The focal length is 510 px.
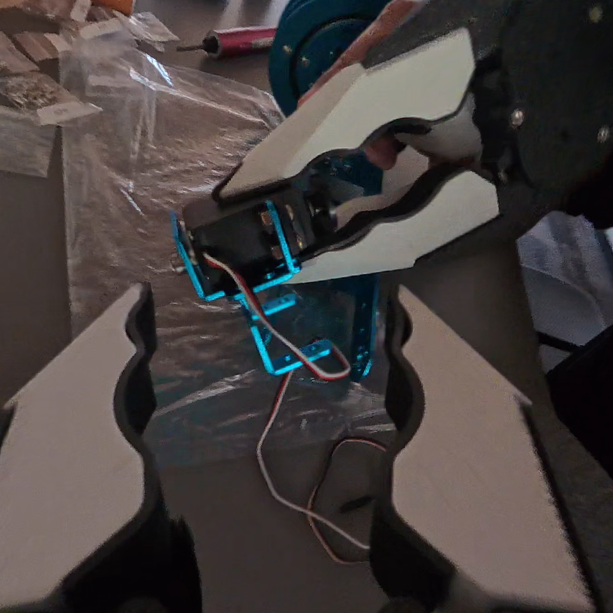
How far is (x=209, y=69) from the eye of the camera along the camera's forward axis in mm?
422

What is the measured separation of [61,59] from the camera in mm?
345

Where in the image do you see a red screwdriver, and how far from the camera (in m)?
(236, 36), 0.435 m

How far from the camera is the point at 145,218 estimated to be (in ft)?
0.951

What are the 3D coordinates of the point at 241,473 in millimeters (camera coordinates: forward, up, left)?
(218, -74, 30)

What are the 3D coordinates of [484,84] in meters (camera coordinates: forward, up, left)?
(0.198, 0.082, -0.064)

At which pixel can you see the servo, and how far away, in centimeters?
(236, 238), 16.4 centimeters

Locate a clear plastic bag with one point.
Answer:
[158,150]

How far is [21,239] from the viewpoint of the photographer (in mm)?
248

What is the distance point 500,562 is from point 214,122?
364mm

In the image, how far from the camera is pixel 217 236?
0.536 feet

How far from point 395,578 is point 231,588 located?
13.9cm

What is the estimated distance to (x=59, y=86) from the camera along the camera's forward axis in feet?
1.085

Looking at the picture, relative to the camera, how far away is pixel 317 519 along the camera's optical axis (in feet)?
0.708

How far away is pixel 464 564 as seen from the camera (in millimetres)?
65
